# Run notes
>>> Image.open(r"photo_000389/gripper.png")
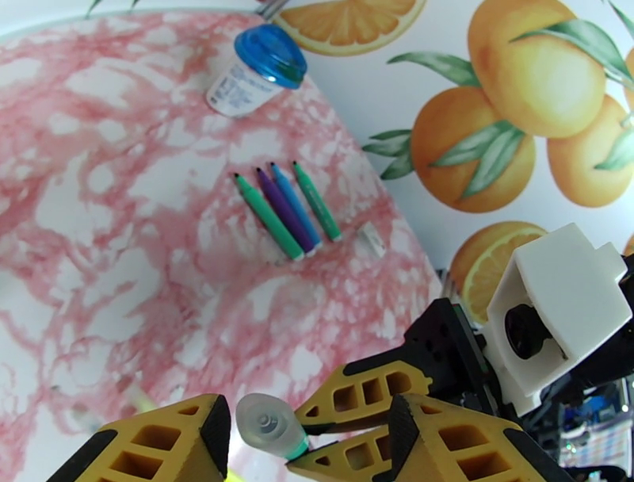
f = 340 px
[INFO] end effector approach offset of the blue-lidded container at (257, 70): 12.2 inches
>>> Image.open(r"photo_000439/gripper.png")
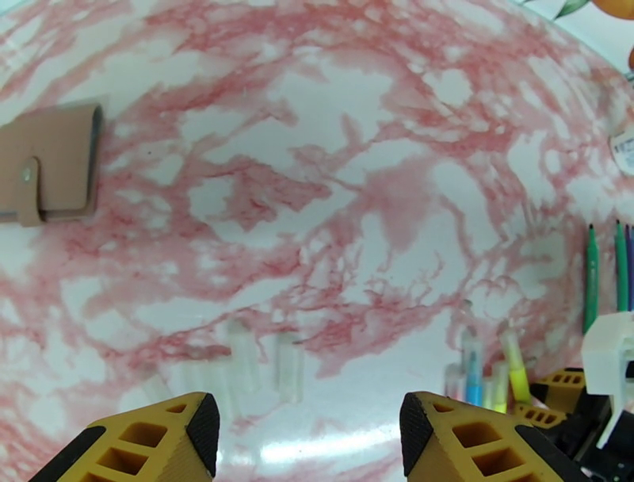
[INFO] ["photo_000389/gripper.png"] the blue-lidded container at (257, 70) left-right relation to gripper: left
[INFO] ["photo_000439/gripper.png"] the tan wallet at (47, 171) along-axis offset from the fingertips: 4.4 inches
